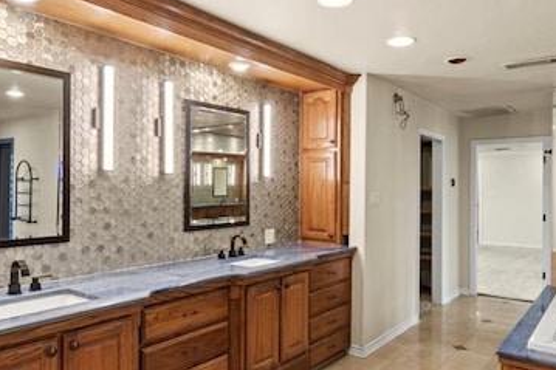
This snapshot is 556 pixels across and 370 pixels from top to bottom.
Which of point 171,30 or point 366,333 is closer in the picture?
point 171,30

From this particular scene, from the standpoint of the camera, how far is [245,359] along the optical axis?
276cm

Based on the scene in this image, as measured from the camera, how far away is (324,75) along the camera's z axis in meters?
3.59

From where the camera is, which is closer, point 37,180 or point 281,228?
point 37,180

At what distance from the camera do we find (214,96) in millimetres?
3332

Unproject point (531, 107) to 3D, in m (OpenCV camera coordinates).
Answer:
(2.96, -0.91, 5.24)

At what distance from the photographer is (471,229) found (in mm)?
5922

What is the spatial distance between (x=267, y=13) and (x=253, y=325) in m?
1.90

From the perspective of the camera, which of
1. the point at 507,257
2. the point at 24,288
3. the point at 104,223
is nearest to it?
the point at 24,288

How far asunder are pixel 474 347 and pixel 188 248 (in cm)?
287

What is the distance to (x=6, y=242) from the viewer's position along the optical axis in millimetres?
2211

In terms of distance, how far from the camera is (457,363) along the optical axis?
12.5ft

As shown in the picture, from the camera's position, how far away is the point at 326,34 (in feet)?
9.38

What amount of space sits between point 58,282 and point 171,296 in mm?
632

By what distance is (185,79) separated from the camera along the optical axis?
309cm

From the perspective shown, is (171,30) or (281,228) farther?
(281,228)

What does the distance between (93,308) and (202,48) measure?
5.61ft

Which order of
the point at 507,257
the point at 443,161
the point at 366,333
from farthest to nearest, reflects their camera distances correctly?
the point at 507,257 > the point at 443,161 > the point at 366,333

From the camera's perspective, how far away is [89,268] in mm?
2535

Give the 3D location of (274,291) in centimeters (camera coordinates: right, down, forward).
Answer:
(-2, 72, 298)

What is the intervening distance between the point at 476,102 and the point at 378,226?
2.06m

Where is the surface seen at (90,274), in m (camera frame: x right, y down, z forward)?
(-1.08, 0.52, 2.54)

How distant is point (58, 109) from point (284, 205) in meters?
2.14
